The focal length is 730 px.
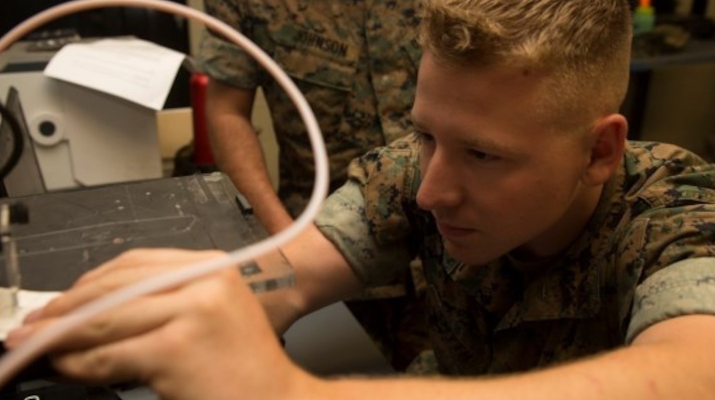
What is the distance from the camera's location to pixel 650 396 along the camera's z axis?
0.55 m

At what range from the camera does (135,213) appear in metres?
0.73

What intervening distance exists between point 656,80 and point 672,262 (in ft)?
12.8

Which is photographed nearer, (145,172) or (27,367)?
(27,367)

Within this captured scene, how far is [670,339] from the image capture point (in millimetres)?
643

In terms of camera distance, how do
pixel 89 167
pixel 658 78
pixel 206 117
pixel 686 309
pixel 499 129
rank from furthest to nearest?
pixel 658 78
pixel 206 117
pixel 89 167
pixel 499 129
pixel 686 309

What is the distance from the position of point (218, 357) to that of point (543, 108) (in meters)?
0.51

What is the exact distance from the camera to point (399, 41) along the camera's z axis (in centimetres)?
176

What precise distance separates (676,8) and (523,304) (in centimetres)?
319

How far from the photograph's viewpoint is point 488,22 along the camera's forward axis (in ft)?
2.73

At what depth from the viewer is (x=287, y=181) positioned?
1.92 m

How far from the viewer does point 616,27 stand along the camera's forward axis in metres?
0.92

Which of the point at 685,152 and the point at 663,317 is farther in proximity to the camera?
the point at 685,152

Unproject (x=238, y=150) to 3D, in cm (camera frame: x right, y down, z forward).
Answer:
(-29, -12, 179)

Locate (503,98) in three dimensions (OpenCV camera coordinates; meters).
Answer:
(0.16, -0.11, 0.82)

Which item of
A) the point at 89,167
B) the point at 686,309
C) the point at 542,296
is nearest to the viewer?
the point at 686,309

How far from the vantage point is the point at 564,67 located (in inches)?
33.1

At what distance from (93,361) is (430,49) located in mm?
550

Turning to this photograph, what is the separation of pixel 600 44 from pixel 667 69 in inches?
149

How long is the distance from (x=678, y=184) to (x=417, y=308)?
77 centimetres

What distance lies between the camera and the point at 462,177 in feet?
2.82

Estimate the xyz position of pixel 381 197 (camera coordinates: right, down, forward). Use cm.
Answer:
(4, 0, 113)

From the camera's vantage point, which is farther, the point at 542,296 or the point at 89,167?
the point at 89,167
